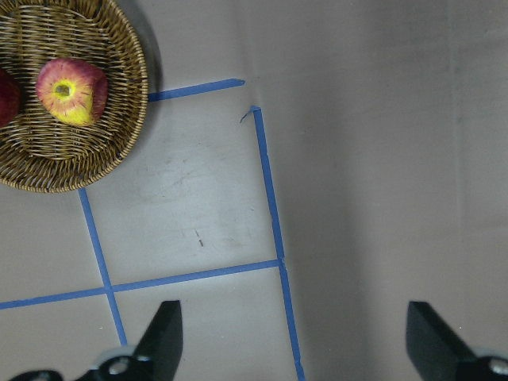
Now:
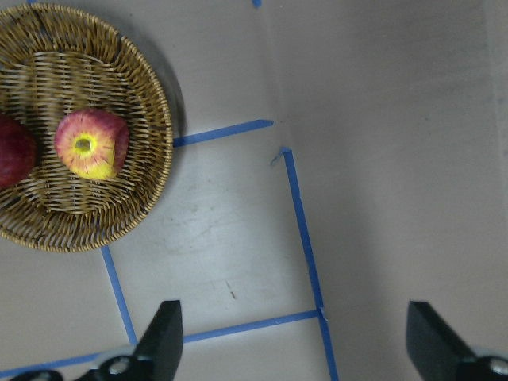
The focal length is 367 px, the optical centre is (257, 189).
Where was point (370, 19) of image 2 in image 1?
out of view
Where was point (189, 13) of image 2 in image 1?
out of view
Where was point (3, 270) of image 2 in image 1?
out of view
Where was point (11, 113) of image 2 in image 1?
out of view
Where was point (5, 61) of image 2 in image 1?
out of view
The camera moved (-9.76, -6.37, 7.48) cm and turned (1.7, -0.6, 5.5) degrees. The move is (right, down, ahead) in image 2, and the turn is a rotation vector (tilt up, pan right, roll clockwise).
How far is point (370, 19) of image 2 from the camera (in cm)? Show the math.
Same point in image 1: out of view, so can't triangulate
Depth ≈ 34.5 cm
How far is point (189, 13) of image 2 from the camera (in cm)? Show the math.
Same point in image 1: out of view, so can't triangulate
Depth ≈ 34.3 cm
